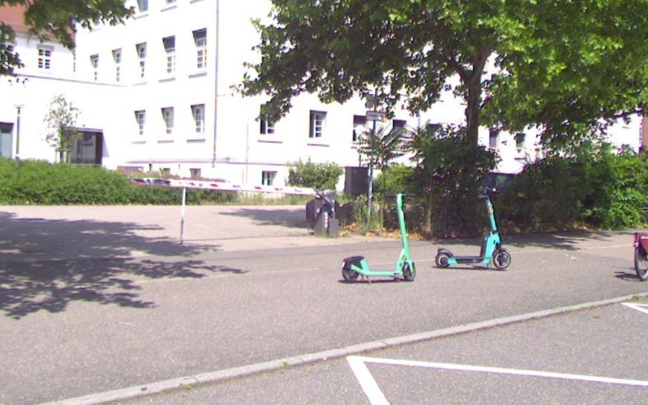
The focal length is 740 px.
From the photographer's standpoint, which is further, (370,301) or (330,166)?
(330,166)

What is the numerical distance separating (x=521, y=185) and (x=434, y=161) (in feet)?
13.8

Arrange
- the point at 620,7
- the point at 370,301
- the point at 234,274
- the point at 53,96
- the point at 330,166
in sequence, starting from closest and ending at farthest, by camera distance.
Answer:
the point at 370,301 → the point at 234,274 → the point at 620,7 → the point at 53,96 → the point at 330,166

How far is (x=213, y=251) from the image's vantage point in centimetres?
1159

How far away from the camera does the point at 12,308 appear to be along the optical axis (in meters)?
6.67

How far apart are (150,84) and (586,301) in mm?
29137

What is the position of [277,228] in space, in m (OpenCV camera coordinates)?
(-1.03, 0.53, 16.11)

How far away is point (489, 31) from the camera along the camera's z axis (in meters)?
16.2

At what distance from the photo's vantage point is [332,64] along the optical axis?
18.1 metres

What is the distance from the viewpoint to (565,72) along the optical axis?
14231 mm

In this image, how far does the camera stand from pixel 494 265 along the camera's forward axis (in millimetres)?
11747

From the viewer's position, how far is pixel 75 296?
7471 mm

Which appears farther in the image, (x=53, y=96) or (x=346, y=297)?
(x=53, y=96)

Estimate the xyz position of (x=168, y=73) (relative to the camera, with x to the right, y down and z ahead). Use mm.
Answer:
(-7280, -5793, 33886)

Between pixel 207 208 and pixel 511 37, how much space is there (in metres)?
13.0

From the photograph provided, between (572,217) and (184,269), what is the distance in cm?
1404

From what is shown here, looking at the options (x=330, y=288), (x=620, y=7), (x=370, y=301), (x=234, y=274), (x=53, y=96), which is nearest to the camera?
(x=370, y=301)

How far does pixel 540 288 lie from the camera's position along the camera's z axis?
9705mm

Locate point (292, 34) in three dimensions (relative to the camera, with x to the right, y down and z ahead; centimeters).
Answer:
(-82, -408, 1849)

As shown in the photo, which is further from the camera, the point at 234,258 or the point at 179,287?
the point at 234,258

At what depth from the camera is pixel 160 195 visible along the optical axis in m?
25.4

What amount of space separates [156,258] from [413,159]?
822cm

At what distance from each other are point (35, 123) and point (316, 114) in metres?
13.1
